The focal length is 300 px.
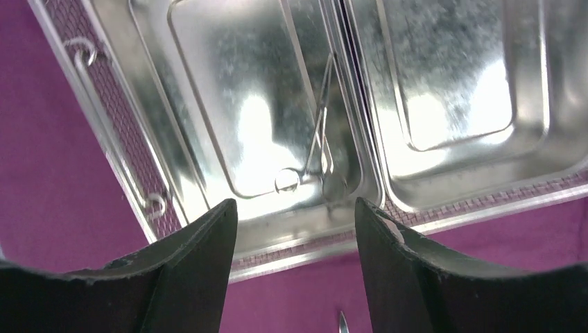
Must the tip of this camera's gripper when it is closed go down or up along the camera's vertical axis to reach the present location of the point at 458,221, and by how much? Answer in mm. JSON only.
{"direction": "down", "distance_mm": 22}

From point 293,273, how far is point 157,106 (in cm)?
20.4

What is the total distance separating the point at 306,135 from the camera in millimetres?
263

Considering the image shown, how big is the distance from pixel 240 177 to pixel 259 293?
0.419ft

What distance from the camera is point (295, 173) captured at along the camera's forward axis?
273 mm

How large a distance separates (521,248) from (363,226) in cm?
25.2

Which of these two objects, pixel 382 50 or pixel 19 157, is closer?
pixel 382 50

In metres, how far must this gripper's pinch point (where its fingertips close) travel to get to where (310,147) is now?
0.123

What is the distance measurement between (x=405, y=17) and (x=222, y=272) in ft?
0.742

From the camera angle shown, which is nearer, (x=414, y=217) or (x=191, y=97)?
(x=414, y=217)

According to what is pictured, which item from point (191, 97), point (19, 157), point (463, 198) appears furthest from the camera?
point (19, 157)

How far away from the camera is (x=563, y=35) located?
0.225 meters

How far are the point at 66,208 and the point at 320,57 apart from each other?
0.922ft

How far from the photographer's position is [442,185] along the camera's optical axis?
263mm

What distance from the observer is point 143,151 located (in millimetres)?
217

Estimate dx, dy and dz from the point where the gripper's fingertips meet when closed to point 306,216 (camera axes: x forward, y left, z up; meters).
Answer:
(0.131, -0.009, -0.028)

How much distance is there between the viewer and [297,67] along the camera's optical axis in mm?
248

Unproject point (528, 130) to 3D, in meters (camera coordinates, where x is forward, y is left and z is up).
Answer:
(0.254, -0.196, 0.031)

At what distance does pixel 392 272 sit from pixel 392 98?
0.191 metres

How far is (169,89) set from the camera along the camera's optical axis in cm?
25.6

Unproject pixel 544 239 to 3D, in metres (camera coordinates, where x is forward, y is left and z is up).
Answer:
(0.285, -0.236, -0.069)

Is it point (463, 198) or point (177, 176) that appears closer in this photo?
point (463, 198)

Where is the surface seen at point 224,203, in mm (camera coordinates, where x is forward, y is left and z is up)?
(136, 34, -16)

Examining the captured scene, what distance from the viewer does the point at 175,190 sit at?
235 mm

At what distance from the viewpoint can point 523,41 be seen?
0.765 ft

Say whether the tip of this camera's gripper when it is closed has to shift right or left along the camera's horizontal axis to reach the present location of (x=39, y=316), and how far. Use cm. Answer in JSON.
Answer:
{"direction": "left", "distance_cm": 3.3}

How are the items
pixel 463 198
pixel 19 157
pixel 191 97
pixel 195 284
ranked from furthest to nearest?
pixel 19 157 → pixel 191 97 → pixel 463 198 → pixel 195 284
